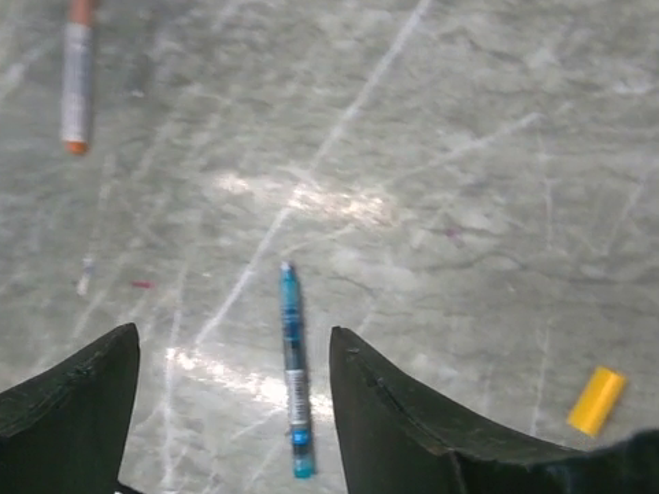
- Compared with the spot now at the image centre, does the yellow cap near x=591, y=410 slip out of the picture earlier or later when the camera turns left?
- earlier
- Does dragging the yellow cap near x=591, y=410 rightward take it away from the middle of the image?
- yes
